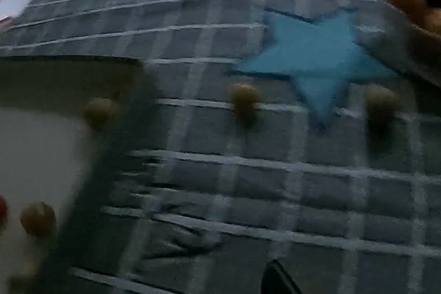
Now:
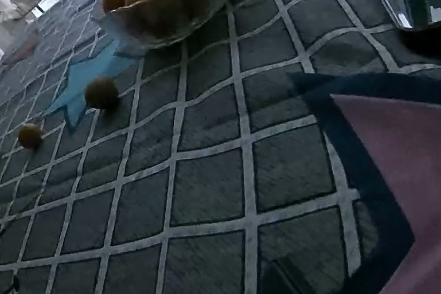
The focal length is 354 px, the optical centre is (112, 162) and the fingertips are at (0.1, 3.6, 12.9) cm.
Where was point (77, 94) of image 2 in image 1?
[312, 71]
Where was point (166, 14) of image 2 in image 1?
out of view
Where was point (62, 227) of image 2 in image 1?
[340, 282]
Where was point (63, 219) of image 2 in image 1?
[341, 271]
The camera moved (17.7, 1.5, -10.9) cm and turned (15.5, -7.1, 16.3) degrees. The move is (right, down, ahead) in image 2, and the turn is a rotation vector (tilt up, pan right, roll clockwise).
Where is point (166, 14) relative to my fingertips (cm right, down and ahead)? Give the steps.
Match in image 1: out of view, so can't triangulate
Estimated depth ≈ 22.4 cm
Right of the camera ≈ 3.7 cm
Down from the camera ≈ -10.2 cm
From the fingertips = (right, down, depth) - fingertips = (3.7, -10.2, 22.4) - (0.1, 3.6, 12.9) = (3.6, -13.8, 9.5) cm
Would the fingertips close on that exact spot? no
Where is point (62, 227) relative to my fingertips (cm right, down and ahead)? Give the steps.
Match in image 1: (340, 282)
Lens distortion: too large to triangulate
Estimated depth ≈ 21.7 cm
Right of the camera = (x - centre x) * depth / focal length = (62 - 112) * 21.7 / 354 = -3.1 cm
Down from the camera = (y - centre y) * depth / focal length = (227 - 162) * 21.7 / 354 = 4.0 cm
From the fingertips = (right, down, depth) - fingertips = (-3.1, 4.0, 21.7) - (0.1, 3.6, 12.9) = (-3.2, 0.4, 8.8) cm
Would the fingertips close on that exact spot? no
